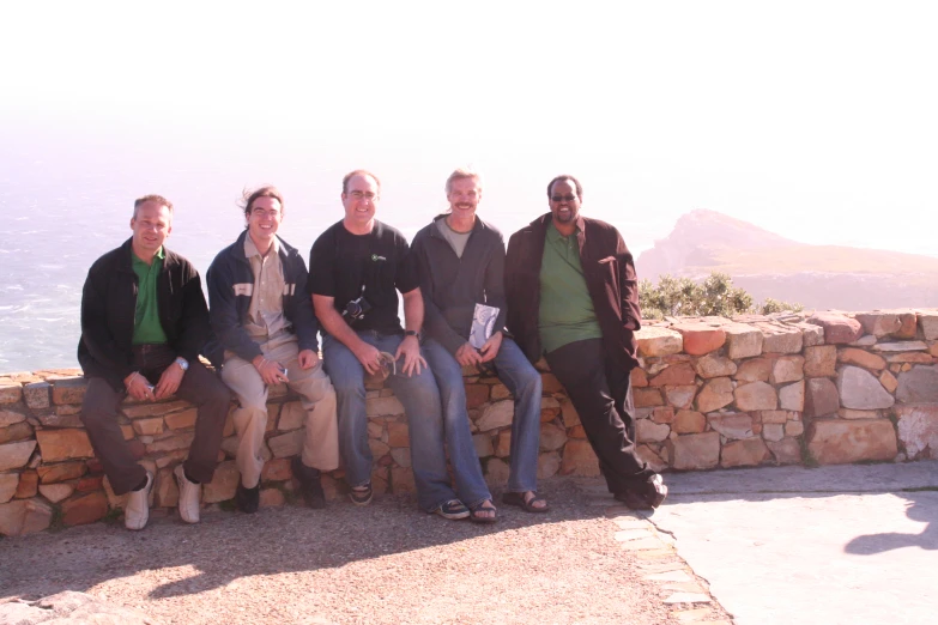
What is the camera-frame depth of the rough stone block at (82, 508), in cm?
444.5
